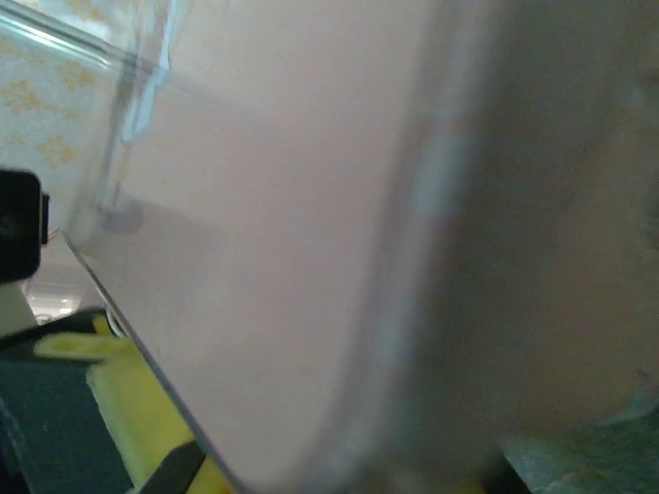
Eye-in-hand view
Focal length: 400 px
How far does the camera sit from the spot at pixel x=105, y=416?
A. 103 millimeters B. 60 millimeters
A. 103 millimeters
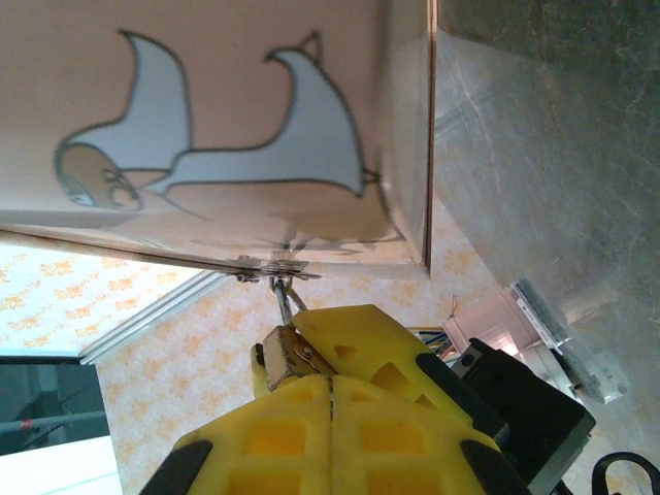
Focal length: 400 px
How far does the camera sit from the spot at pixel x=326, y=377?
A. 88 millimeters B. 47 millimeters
A. 88 millimeters
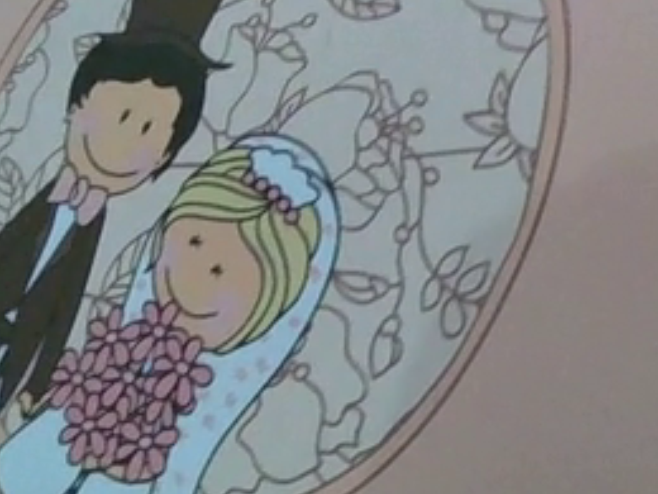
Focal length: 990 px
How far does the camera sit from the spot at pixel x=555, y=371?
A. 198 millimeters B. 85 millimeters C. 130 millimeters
A. 198 millimeters
